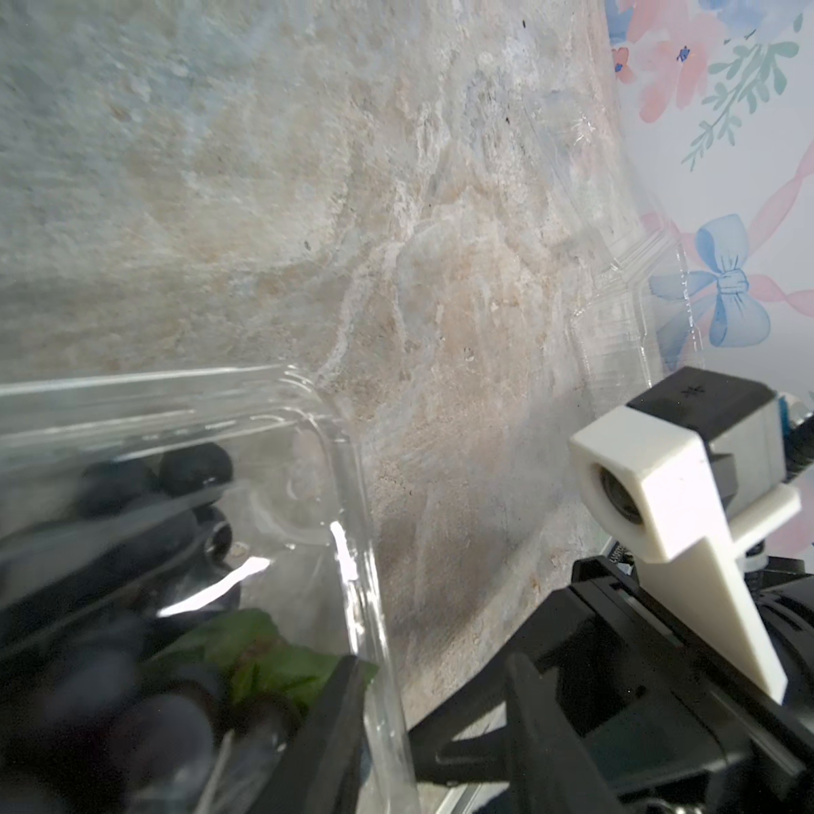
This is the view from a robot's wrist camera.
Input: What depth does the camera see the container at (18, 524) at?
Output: 11.2 cm
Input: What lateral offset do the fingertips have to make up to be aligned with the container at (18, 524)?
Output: left 10.3 cm
